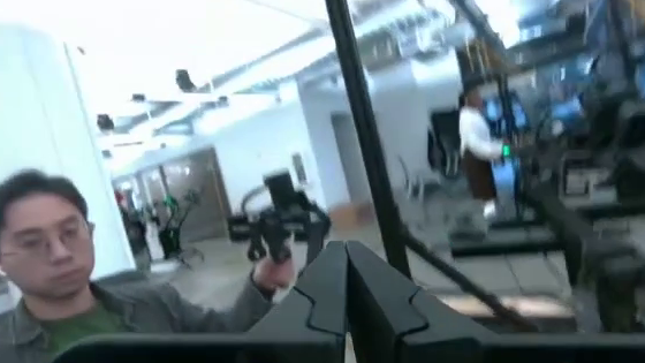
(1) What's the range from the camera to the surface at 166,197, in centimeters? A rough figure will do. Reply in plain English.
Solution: The z-distance from the camera to the surface at 166,197 is 511 cm.
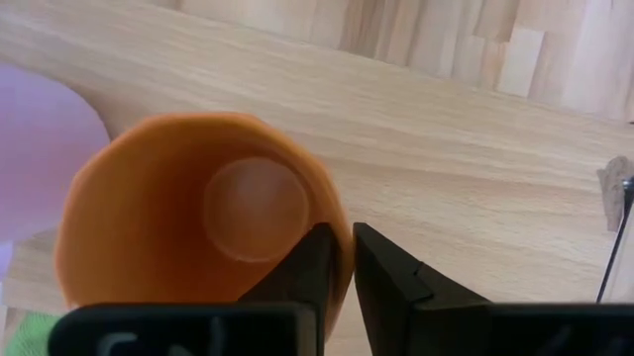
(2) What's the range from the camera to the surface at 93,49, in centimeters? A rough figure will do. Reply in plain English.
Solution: The z-distance from the camera to the surface at 93,49 is 19 cm.
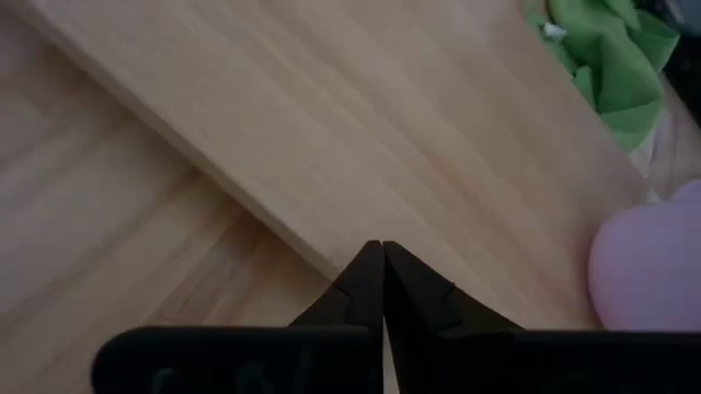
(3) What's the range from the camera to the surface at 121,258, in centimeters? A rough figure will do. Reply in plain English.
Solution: The z-distance from the camera to the surface at 121,258 is 12 cm.
